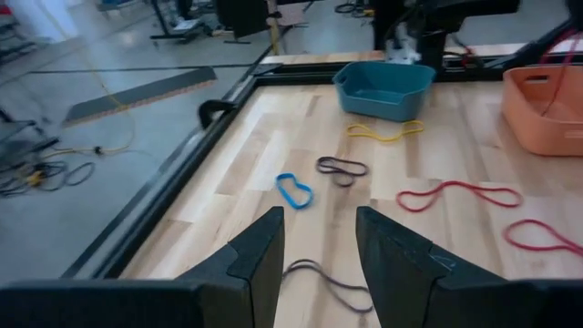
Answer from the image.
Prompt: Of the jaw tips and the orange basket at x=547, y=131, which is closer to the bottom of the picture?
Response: the jaw tips

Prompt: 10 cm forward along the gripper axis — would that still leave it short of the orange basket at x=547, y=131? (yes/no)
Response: yes

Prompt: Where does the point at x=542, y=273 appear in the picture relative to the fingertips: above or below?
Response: below

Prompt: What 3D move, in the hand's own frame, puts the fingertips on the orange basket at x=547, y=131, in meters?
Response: right: 0.301, down: 0.026, forward: 0.257

